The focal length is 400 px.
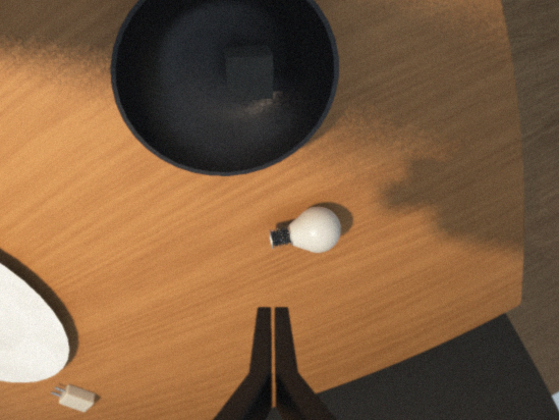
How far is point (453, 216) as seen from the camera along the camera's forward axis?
1.173 ft

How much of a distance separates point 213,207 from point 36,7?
0.198 metres

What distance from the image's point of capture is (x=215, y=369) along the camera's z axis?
457mm

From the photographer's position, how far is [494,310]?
0.475 meters

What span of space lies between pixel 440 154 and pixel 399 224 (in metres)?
0.076

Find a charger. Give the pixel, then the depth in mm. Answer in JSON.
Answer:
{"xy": [75, 398], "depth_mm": 443}

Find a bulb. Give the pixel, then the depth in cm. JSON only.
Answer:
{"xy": [310, 230], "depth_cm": 30.2}

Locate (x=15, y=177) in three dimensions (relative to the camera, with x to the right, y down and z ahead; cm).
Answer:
(-20.7, -2.5, 27.0)

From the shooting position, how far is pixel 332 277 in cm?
38.2

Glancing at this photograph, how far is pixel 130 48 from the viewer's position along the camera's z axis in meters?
0.208

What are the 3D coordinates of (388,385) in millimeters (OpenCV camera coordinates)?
(184, 295, 619)

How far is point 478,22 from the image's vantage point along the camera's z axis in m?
0.247

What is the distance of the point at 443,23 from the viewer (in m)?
0.246

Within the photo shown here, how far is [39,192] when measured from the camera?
281mm

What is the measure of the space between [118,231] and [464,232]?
1.060 ft

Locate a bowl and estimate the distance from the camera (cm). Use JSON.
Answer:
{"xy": [190, 68], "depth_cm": 24.2}
